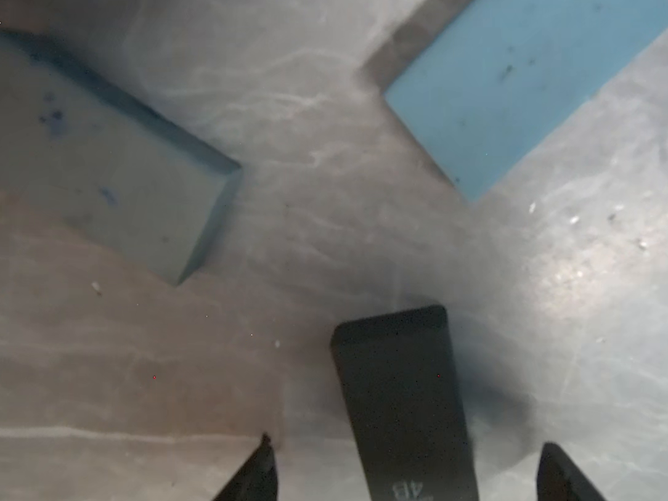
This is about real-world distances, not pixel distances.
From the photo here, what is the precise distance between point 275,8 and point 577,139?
61mm

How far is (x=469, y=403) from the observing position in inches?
3.76

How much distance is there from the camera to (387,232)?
0.283 ft

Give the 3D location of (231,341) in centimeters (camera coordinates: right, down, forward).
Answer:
(-2.2, 1.9, 10.2)

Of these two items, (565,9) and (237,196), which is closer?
(565,9)

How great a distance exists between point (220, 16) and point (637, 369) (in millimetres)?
111

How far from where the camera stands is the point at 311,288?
0.307ft

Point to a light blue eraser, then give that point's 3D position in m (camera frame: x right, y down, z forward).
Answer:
[529,42], at (0.032, -0.032, 0.062)

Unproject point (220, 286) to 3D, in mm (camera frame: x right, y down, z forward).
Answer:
(-24, 7, 98)

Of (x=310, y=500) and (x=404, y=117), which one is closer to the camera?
(x=404, y=117)

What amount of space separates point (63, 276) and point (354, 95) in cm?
7.4

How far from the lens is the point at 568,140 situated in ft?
0.240

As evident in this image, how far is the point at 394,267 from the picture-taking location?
8.9cm

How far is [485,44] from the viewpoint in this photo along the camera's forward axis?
0.063 metres

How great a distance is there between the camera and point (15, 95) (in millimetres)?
81

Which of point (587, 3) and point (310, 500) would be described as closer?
point (587, 3)

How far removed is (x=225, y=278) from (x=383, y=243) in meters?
0.035

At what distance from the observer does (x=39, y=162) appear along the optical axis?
0.085 metres
